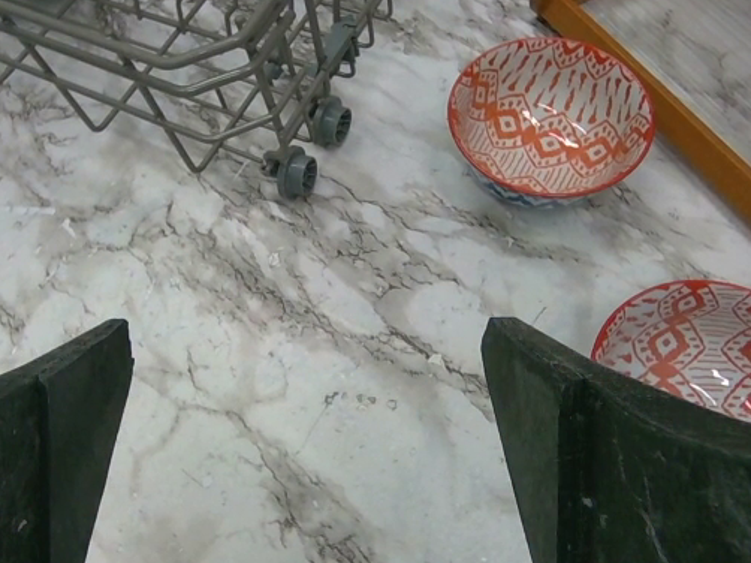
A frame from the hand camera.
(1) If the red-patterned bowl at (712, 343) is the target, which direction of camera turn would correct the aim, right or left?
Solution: right
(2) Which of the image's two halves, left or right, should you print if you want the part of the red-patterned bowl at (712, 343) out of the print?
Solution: left
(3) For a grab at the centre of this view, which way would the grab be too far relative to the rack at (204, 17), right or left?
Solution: right
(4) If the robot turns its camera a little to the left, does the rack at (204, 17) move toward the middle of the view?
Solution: yes
